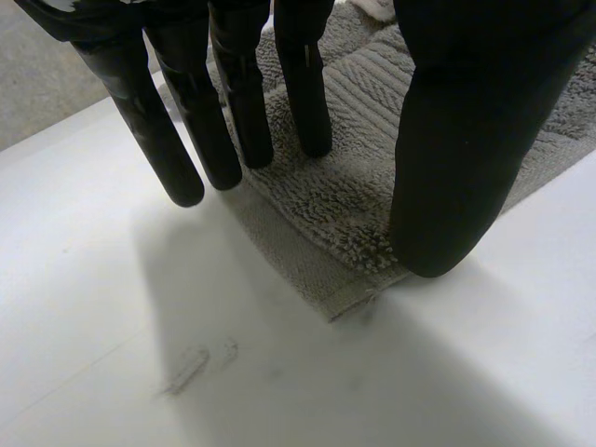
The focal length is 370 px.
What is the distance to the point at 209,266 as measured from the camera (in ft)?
0.458

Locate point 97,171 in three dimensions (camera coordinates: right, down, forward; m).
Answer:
(-0.154, -0.042, 0.277)

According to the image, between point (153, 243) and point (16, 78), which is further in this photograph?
point (16, 78)

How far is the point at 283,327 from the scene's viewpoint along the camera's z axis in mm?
109

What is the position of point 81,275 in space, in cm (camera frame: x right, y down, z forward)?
(-10.1, 2.3, 16.9)

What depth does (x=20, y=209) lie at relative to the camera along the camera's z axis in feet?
0.891

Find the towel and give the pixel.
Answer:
[344, 214]

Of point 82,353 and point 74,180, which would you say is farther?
point 74,180

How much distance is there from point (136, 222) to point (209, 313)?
0.090 m

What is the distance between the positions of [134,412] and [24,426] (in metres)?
0.042

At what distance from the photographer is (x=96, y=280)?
0.162m

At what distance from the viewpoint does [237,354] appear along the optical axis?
10.8cm

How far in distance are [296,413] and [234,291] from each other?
0.049 meters

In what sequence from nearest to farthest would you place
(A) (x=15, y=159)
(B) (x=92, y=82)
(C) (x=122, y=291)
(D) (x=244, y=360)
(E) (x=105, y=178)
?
(D) (x=244, y=360)
(C) (x=122, y=291)
(E) (x=105, y=178)
(A) (x=15, y=159)
(B) (x=92, y=82)

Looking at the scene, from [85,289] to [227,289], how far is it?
7.7cm

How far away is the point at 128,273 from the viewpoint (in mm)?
156

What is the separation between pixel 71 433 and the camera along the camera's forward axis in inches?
4.27

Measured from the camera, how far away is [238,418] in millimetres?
94
